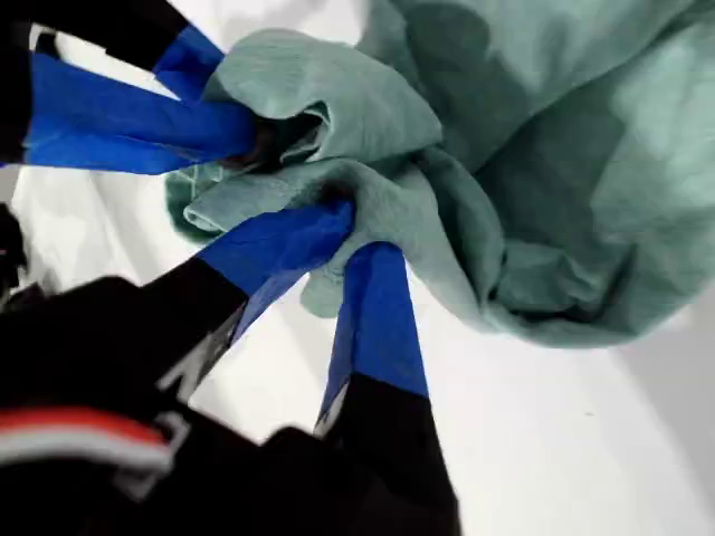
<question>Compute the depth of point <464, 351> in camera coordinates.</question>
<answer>11.4 inches, roughly.</answer>
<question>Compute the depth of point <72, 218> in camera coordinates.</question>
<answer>25.3 inches, roughly.</answer>
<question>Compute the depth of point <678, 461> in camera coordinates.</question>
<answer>9.0 inches, roughly.</answer>
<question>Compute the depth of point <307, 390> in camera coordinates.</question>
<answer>15.3 inches, roughly.</answer>
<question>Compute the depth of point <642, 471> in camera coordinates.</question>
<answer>9.5 inches, roughly.</answer>
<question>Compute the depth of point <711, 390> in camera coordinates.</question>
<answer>8.5 inches, roughly.</answer>
